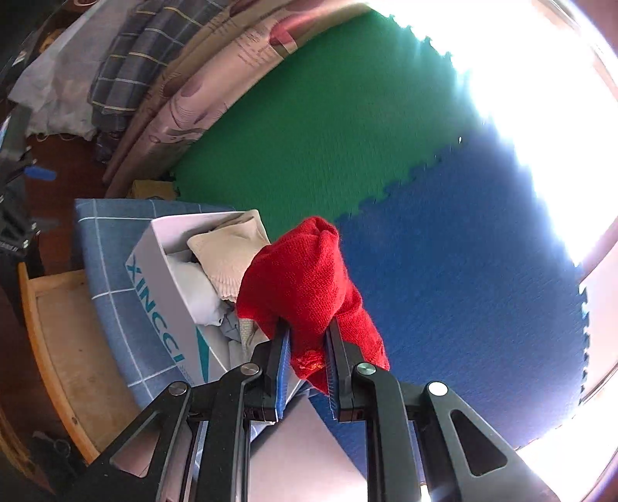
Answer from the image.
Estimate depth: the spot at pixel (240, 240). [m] 0.372 m
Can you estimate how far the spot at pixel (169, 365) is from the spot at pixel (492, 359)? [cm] 70.0 cm
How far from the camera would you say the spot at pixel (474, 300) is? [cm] 45.1 cm
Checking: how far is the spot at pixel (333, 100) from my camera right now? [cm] 54.1 cm
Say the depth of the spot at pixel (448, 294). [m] 0.485 m
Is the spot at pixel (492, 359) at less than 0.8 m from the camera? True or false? true
